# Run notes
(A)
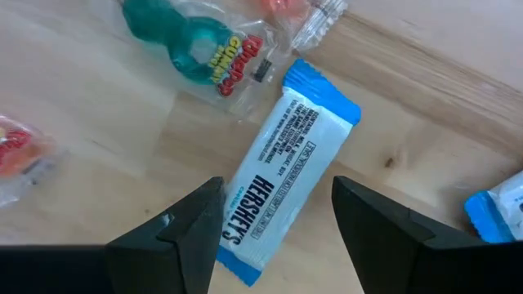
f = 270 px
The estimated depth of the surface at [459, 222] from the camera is 12 centimeters.
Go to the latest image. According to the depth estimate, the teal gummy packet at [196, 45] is 10 centimeters from the camera.
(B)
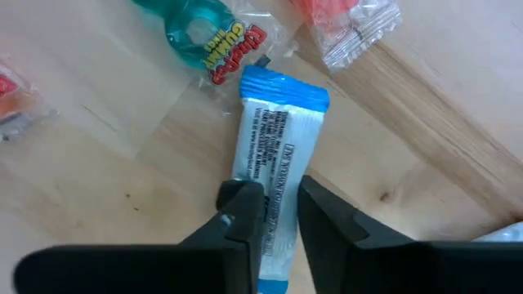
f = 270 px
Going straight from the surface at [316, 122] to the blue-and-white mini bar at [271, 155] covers 2 centimeters.
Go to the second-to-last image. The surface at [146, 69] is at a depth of 11 centimeters.
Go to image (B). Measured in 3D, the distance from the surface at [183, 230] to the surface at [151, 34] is 8 centimeters.
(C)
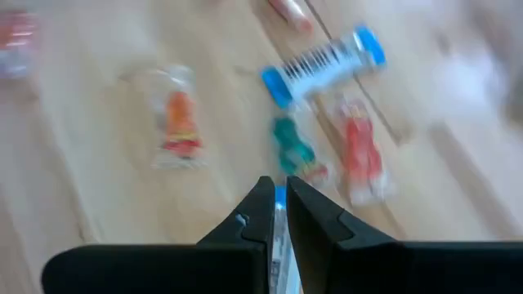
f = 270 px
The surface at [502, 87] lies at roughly 21 centimeters from the camera.
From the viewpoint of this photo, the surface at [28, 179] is 19 centimeters away.
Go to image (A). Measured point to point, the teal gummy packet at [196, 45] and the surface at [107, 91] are 4 centimeters apart.
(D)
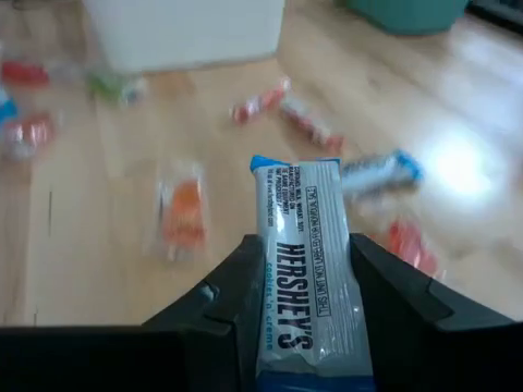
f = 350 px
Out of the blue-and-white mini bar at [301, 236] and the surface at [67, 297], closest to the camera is the blue-and-white mini bar at [301, 236].
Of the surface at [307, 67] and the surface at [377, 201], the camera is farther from the surface at [307, 67].
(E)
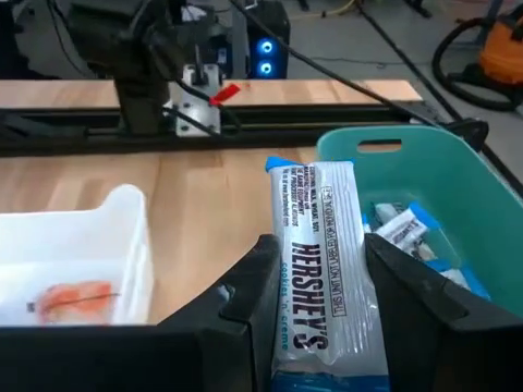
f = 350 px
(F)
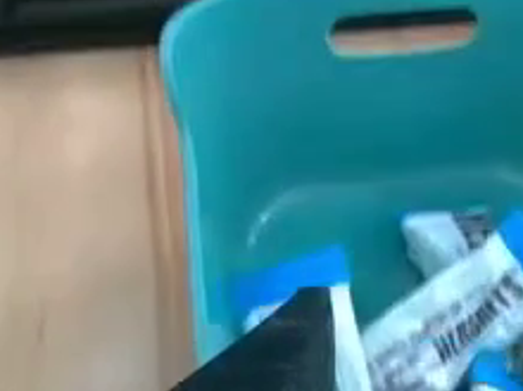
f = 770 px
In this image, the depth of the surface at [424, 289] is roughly 21 centimeters.
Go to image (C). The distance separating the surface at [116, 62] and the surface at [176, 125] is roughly 7 centimeters.
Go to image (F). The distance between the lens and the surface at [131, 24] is 33 centimeters.
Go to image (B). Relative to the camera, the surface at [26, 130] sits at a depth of 10 centimeters.
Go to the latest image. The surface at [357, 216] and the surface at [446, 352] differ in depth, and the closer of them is the surface at [446, 352].
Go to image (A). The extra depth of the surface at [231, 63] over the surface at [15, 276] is 7 centimeters.
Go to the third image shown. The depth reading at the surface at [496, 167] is 20 centimeters.
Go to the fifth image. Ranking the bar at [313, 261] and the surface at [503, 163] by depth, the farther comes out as the surface at [503, 163].
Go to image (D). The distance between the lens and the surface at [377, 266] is 8 centimeters.
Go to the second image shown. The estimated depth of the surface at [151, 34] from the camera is 10 centimeters.
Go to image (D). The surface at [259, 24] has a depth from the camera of 36 centimeters.
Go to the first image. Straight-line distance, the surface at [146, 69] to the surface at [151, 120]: 2 centimeters.
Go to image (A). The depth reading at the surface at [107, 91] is 11 centimeters.
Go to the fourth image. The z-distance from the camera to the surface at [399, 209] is 23 centimeters.
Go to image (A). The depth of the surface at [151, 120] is 11 centimeters.
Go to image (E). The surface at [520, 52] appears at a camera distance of 229 centimeters.
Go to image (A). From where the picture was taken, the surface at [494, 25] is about 10 centimeters away.
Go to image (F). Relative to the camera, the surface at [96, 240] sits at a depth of 27 centimeters.
